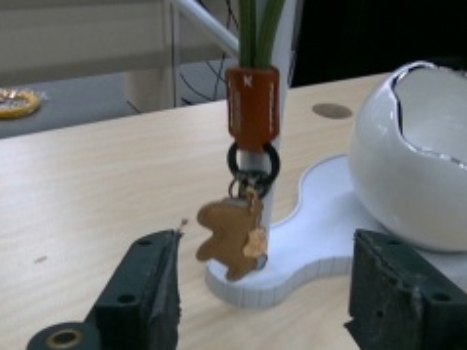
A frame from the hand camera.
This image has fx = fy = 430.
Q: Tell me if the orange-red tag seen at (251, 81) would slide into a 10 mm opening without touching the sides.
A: no
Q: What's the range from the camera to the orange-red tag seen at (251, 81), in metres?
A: 0.180
